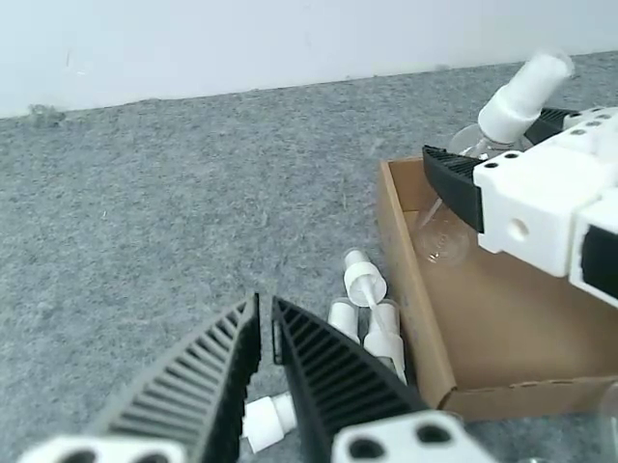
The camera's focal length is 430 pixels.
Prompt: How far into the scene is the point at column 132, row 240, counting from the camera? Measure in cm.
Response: 37.8

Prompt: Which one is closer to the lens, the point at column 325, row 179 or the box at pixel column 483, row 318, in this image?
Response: box at pixel column 483, row 318

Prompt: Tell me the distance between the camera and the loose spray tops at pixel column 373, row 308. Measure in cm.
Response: 28.9

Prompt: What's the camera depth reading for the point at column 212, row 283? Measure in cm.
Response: 34.2

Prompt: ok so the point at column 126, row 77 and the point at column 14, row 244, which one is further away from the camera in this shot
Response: point at column 126, row 77

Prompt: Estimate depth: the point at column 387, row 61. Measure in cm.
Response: 54.0

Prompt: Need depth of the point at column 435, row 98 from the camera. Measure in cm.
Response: 49.7

